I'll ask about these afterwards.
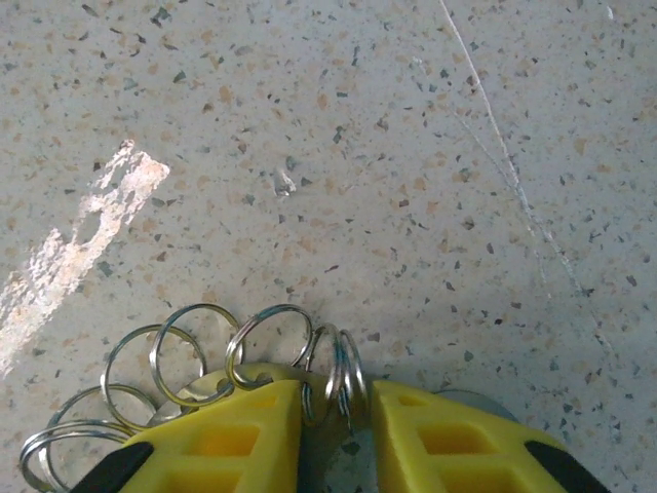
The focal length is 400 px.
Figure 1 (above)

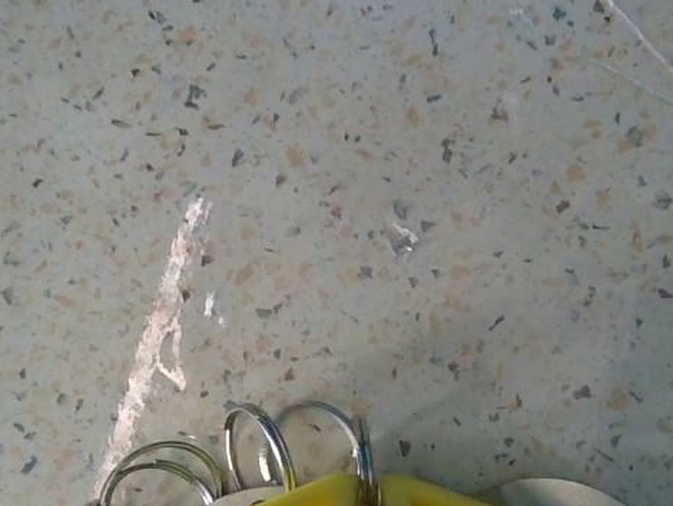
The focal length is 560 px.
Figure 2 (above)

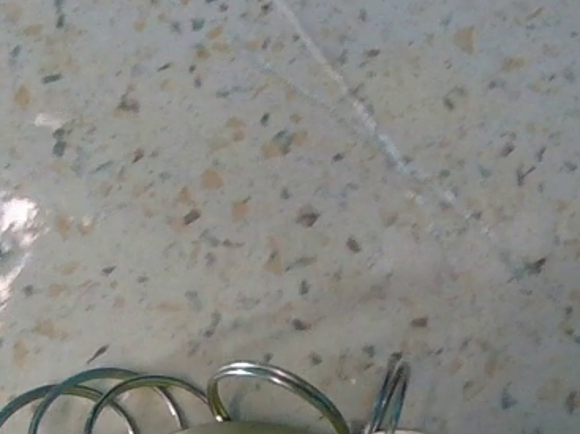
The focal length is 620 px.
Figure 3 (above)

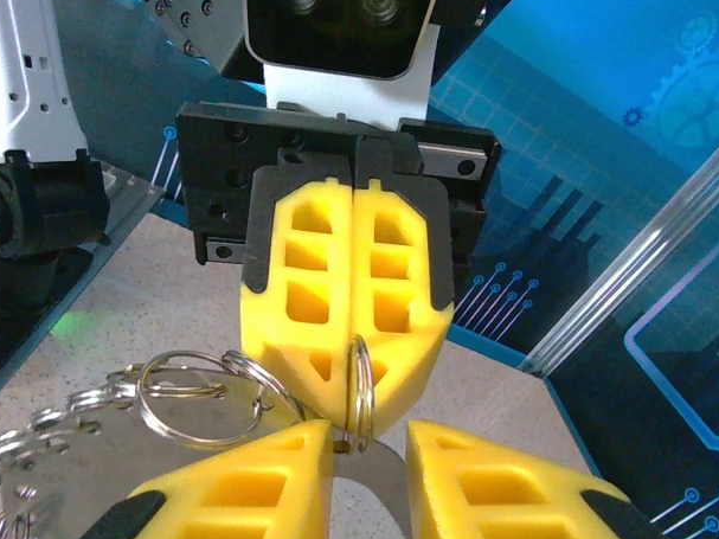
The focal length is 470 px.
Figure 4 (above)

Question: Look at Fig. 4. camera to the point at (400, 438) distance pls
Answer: Close to 52.0 cm.

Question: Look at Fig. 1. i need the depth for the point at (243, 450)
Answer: Approximately 7.2 cm.

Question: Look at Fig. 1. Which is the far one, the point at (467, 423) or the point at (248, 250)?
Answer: the point at (248, 250)

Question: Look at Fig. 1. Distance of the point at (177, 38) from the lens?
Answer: Estimated at 10.7 cm.

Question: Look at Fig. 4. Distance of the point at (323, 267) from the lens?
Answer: It's about 11.5 cm away.

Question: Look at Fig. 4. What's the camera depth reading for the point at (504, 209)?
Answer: Its depth is about 75.0 cm.

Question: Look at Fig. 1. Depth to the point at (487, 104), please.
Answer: The depth is 11.9 cm.

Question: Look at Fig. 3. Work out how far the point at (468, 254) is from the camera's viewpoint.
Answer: It's about 10.6 cm away.

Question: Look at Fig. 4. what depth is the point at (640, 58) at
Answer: Somewhere near 63.5 cm.

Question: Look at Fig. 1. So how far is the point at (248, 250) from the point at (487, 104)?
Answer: Somewhere around 8.2 cm.

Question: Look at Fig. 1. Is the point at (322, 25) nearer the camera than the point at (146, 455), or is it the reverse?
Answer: That's the point at (146, 455).

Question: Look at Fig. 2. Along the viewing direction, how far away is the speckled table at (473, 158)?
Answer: That's 11.6 cm.

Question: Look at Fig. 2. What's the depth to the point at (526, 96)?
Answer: Maybe 11.7 cm.

